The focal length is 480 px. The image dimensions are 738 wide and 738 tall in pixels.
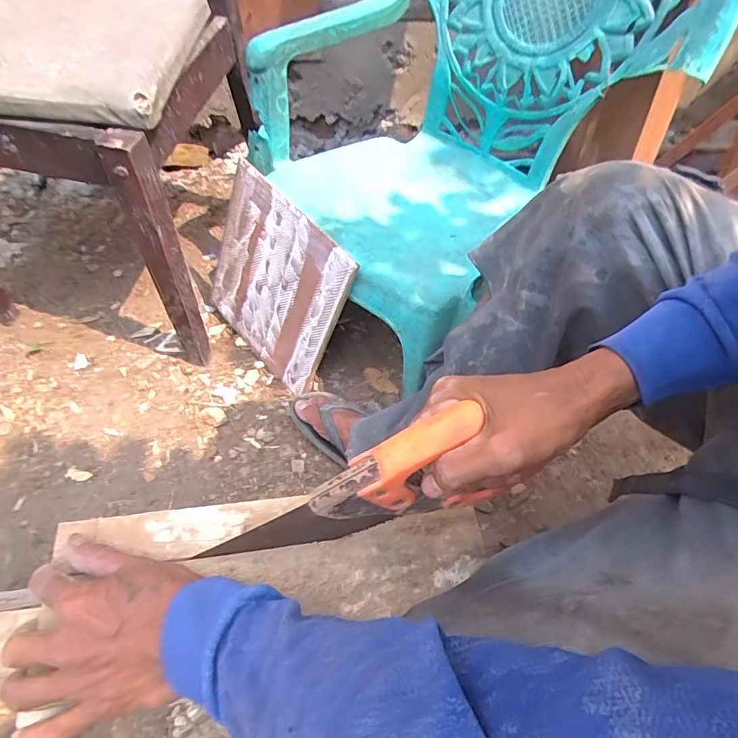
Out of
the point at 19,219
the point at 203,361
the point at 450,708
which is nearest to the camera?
the point at 450,708

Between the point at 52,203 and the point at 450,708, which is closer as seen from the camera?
the point at 450,708

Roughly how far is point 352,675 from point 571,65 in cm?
84.8

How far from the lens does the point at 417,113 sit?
1.228 m

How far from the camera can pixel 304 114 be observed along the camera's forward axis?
1163 mm

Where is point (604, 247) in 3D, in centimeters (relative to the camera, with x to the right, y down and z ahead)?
(22.5, -11.6, 46.0)

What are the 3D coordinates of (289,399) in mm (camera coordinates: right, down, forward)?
(-136, 51, 826)

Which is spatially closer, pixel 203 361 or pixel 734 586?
pixel 734 586

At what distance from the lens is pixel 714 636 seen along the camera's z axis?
29.1 centimetres

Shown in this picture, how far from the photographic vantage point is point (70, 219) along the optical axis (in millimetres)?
1022

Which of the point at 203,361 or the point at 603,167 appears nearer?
the point at 603,167

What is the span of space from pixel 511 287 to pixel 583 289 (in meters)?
0.081

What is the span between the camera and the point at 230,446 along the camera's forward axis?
779 mm

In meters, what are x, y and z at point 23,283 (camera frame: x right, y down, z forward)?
(-0.654, -0.162, 0.913)

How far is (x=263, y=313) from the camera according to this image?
0.819 m

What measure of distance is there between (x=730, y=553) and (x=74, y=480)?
2.626 feet

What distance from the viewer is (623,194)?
0.440 metres

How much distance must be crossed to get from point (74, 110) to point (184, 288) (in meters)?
0.254

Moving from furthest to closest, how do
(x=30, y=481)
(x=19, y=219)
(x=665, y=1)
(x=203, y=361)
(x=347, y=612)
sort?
(x=19, y=219), (x=203, y=361), (x=30, y=481), (x=665, y=1), (x=347, y=612)

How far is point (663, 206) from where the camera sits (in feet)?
1.428

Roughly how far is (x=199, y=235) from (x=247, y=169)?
34.5 cm

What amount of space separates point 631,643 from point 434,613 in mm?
117

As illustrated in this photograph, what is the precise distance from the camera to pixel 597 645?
28.3 centimetres
